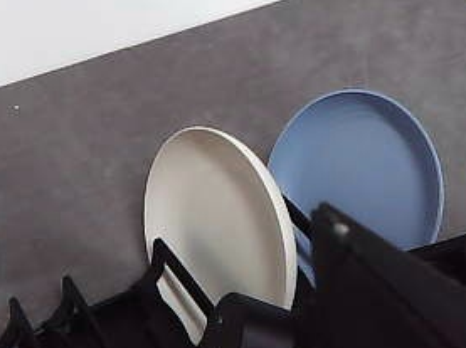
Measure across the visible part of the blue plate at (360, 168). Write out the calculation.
Physical size ≈ 16.4 cm
Edges: (282, 132), (440, 188)
Size in the image = sqrt((440 - 282)^2 + (188 - 132)^2) = 168 px
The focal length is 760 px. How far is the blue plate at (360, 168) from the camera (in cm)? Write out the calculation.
Distance = focal length * physical size / size in the image = 760 * 16.4 / 168 = 74.2 cm
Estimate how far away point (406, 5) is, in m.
1.180
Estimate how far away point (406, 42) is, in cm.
109.5
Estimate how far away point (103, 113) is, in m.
0.975
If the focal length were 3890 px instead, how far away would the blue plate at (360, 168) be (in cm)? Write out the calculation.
Distance = focal length * physical size / size in the image = 3890 * 16.4 / 168 = 379.7 cm
